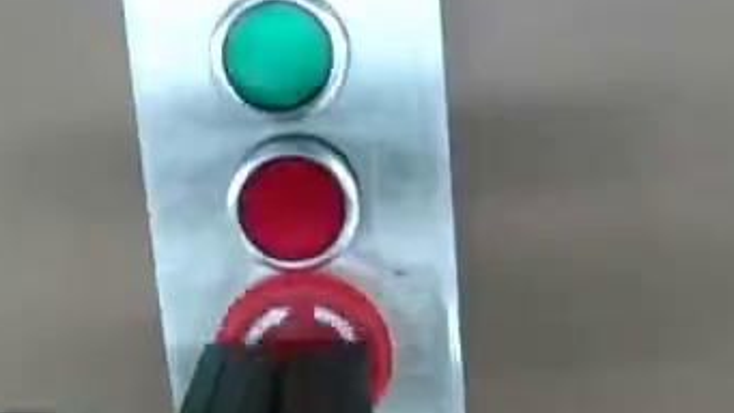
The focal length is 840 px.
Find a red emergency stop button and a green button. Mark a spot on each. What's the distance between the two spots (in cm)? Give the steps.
Red emergency stop button: at (300, 308), depth ≈ 17.6 cm
Green button: at (276, 54), depth ≈ 17.6 cm
Offset in the image plane ≈ 5.4 cm
Depth offset = 17.6 − 17.6 = 0.0 cm
Straight-line distance = √(offset in the image plane² + depth offset²) = √(5.4² + 0.0²) = 5.4 cm
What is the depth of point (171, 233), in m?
0.189
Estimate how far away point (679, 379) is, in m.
0.263
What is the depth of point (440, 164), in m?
0.188
